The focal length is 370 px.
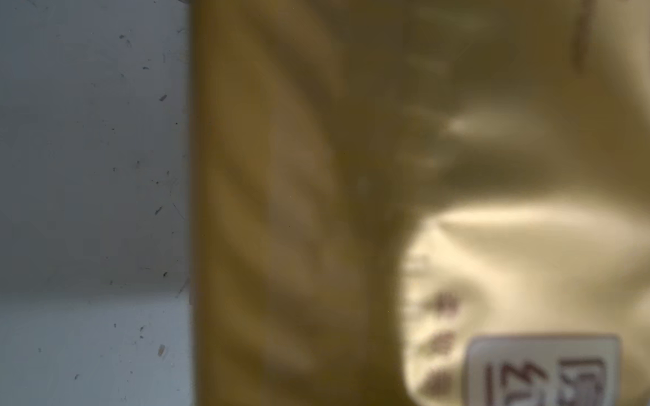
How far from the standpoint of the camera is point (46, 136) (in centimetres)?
25.9

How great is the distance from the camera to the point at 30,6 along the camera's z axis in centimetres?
27.3

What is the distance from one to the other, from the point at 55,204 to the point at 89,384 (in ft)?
0.324

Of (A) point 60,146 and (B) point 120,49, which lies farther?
(B) point 120,49

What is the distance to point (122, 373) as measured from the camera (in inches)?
9.37

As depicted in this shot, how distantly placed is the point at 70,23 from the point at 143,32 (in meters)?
0.037

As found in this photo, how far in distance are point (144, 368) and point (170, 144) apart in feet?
0.432

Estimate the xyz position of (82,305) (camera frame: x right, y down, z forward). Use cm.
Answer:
(-13.6, 5.8, 24.2)

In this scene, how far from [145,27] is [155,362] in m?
0.201

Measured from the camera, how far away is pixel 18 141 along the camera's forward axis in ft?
0.837

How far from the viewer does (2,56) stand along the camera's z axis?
0.865ft

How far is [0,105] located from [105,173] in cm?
5.9

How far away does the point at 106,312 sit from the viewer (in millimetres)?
244

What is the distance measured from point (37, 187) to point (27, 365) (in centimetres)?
9.3

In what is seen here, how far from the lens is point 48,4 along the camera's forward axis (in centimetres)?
27.5

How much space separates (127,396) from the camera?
0.773ft

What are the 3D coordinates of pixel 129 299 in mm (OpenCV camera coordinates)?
(-114, 57, 247)

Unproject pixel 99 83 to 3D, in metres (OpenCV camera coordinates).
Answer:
(-0.133, -0.066, 0.271)

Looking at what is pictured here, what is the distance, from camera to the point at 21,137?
0.256m
